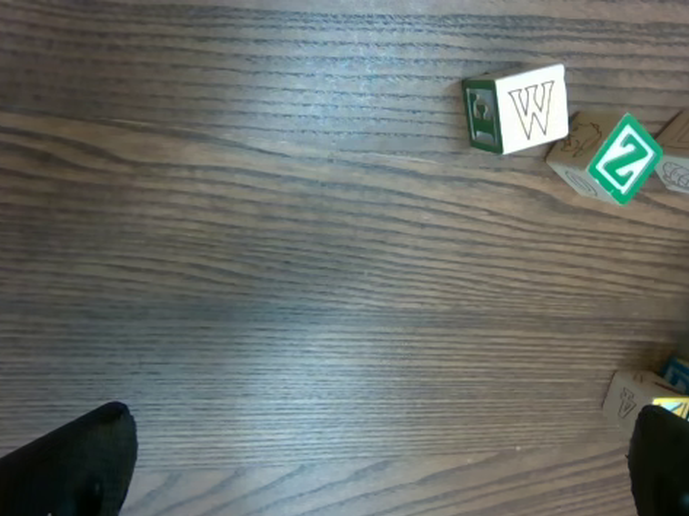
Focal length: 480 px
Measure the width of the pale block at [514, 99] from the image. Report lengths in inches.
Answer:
It measures about 1.6 in.
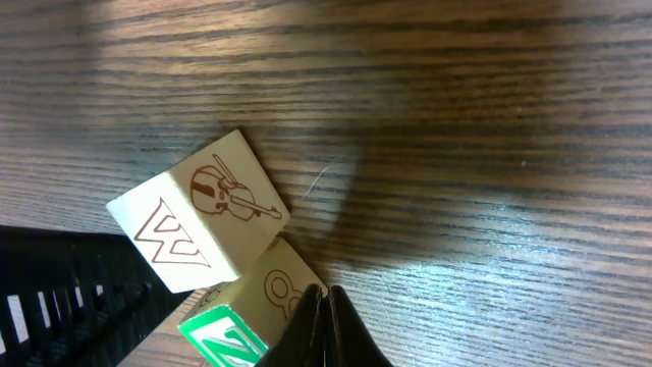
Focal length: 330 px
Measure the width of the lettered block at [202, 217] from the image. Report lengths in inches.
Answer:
It measures about 1.5 in.
